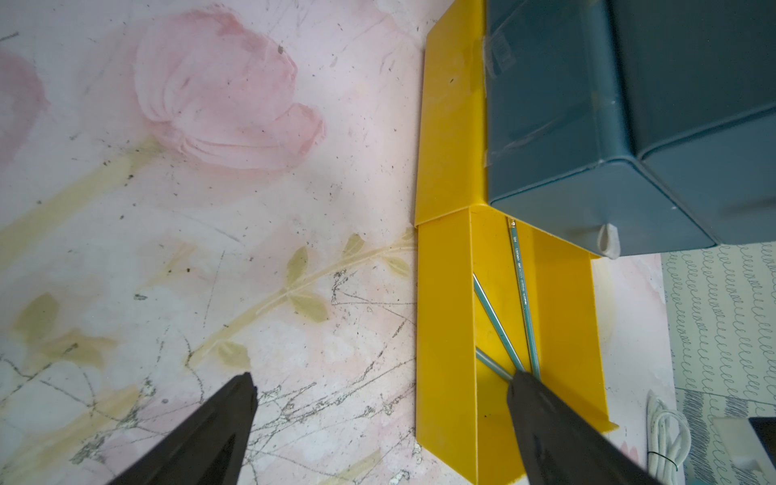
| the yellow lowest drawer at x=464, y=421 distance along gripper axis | 1.6 in |
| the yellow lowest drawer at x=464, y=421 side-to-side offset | right 2.0 in |
